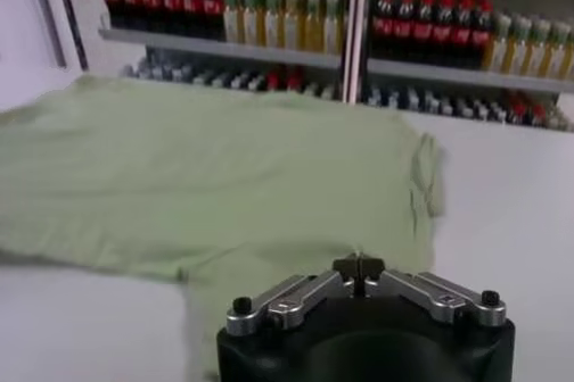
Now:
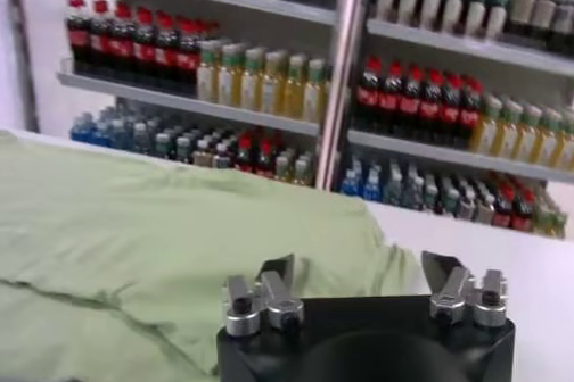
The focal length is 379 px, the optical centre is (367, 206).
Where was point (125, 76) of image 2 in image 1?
[158, 27]
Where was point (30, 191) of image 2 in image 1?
[165, 115]
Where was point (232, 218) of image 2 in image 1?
[304, 125]
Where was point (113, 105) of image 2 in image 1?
[146, 56]
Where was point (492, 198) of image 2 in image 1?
[504, 114]
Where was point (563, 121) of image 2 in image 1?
[571, 32]
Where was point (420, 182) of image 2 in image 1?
[436, 104]
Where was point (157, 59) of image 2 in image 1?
[185, 7]
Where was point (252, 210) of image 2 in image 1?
[315, 120]
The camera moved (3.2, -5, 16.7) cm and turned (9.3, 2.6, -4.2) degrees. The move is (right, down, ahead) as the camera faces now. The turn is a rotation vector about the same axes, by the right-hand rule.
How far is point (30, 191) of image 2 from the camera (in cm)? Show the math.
In image 1: (165, 115)
Lens distortion: small
Corrected for the turn = (165, 115) rotated by (-9.3, -2.6, 4.2) degrees = (154, 162)
Shift in x = 154 - 30 = 124 px
Pixels from centre = 154 - 367 = -213 px
Depth = (focal length * move right - pixels from centre * move ahead) / shift = (379 * 3.2 - (-213) * 16.7) / 124 = (1212.8 - (-3557.1)) / 124 = 4769.9 / 124 = 38.5 cm
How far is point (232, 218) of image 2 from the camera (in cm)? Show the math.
In image 1: (304, 125)
Lens distortion: small
Corrected for the turn = (304, 125) rotated by (-9.3, -2.6, 4.2) degrees = (292, 182)
Shift in x = 292 - 232 = 60 px
Pixels from centre = 292 - 367 = -75 px
Depth = (focal length * move right - pixels from centre * move ahead) / shift = (379 * 3.2 - (-75) * 16.7) / 60 = (1212.8 - (-1252.5)) / 60 = 2465.3 / 60 = 41.1 cm
